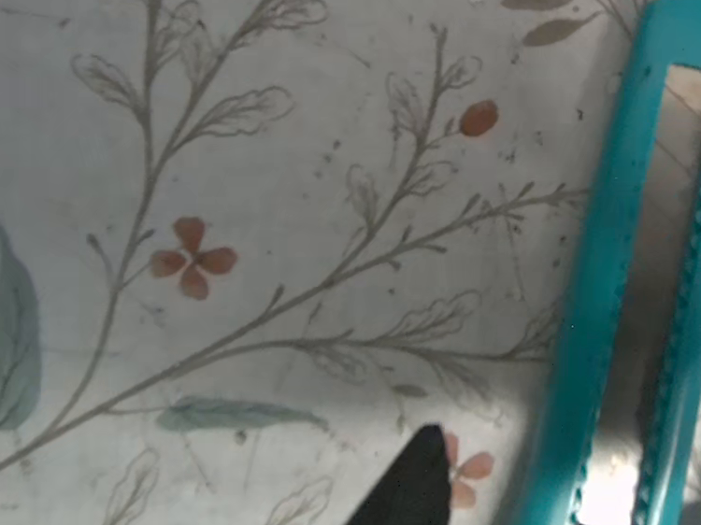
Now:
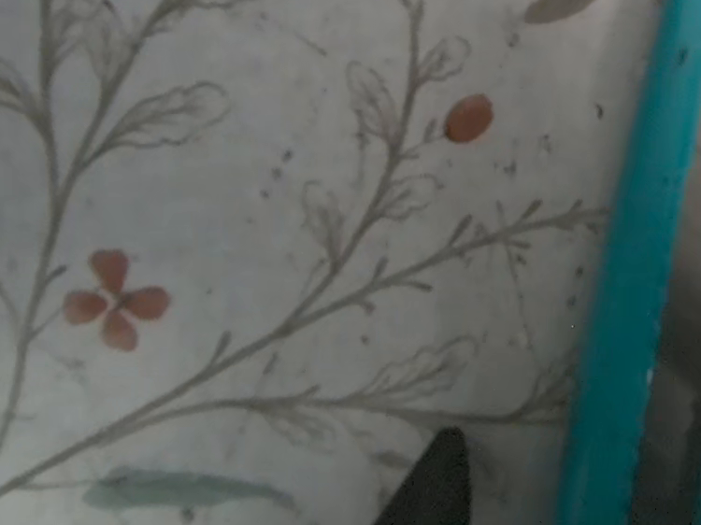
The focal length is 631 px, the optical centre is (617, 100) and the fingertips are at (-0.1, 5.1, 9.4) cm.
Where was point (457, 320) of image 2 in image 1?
[466, 277]
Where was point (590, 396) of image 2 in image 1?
[568, 341]
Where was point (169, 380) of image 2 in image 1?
[232, 324]
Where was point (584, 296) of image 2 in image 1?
[566, 259]
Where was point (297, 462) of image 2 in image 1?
[333, 392]
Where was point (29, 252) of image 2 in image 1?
[125, 219]
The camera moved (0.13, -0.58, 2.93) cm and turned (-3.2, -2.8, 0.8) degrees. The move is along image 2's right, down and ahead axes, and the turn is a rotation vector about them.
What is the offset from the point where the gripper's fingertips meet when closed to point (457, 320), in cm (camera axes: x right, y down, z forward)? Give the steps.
In image 1: (466, 277)
Lens distortion: small
Without the rotation = (466, 277) rotated by (3.2, 2.8, -0.8) degrees = (502, 240)
Parallax in y = 240 - 320 = -80 px
Pixels from centre = 240 - 100 = 140 px
Depth = (focal length * move down - pixels from centre * move ahead) / parallax = (631 * (-0.58) - 140 * 2.93) / (-80) = (-365.98 - 410.2) / (-80) = -776.18 / (-80) = 9.7 cm
Right of the camera ≈ -2.5 cm
Down from the camera ≈ 3.2 cm
From the fingertips = (right, down, depth) - fingertips = (-2.5, 3.2, 9.7) - (-0.1, 5.1, 9.4) = (-2.4, -1.9, 0.3) cm
Between the fingers? maybe
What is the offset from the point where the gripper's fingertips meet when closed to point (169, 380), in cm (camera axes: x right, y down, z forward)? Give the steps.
In image 1: (232, 324)
Lens distortion: small
Without the rotation = (232, 324) rotated by (3.2, 2.8, -0.8) degrees = (282, 284)
Parallax in x = 282 - 169 = 113 px
Pixels from centre = 282 - 617 = -335 px
Depth = (focal length * move right - pixels from centre * move ahead) / parallax = (631 * 0.13 - (-335) * 2.93) / 113 = (82.03 - (-981.55)) / 113 = 1063.58 / 113 = 9.4 cm
Right of the camera ≈ -6.7 cm
Down from the camera ≈ 3.9 cm
From the fingertips = (right, down, depth) - fingertips = (-6.7, 3.9, 9.4) - (-0.1, 5.1, 9.4) = (-6.6, -1.2, 0.0) cm
Between the fingers? no
